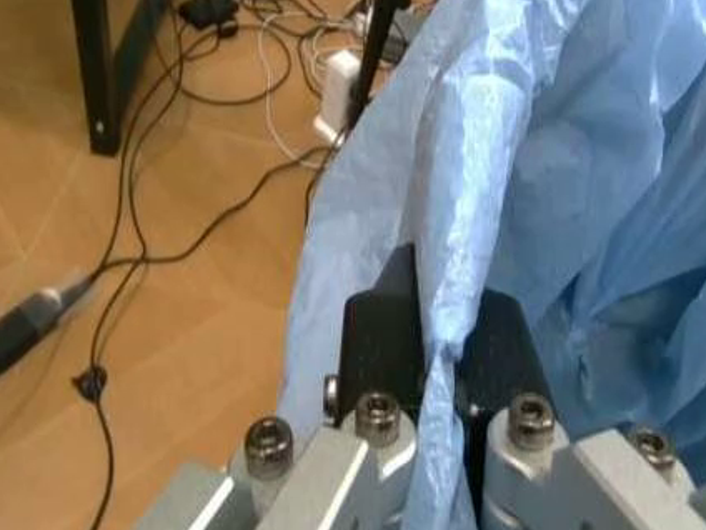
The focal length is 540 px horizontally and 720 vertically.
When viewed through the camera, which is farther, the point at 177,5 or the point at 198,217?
the point at 177,5

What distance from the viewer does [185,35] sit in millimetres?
1510

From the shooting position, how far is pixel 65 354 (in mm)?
938

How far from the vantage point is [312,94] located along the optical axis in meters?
1.475

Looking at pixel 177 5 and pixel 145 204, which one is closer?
pixel 145 204

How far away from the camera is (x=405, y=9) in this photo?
1739mm

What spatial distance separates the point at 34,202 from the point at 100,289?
0.226 meters

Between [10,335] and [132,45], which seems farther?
[132,45]

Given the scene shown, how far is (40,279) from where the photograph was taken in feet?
3.312

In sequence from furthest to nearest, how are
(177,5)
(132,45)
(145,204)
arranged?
(177,5)
(132,45)
(145,204)

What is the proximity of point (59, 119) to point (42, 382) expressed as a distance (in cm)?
54.0

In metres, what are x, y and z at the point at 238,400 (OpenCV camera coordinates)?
(-0.197, 0.178, 0.948)

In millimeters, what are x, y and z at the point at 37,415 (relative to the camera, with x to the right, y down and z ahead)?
(-499, 180, 873)

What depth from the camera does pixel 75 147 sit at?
3.963ft

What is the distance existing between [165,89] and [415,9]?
2.831ft

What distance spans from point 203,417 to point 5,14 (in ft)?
3.437

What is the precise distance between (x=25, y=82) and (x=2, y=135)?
155 mm

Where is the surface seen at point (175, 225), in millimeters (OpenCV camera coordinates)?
(-365, -60, 1137)

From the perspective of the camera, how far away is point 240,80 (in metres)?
1.446

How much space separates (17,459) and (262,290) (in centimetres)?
45.3

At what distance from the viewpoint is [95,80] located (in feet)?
3.619

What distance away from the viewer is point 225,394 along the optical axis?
37.35 inches

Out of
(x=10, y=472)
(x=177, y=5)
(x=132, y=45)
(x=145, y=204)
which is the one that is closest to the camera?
(x=10, y=472)
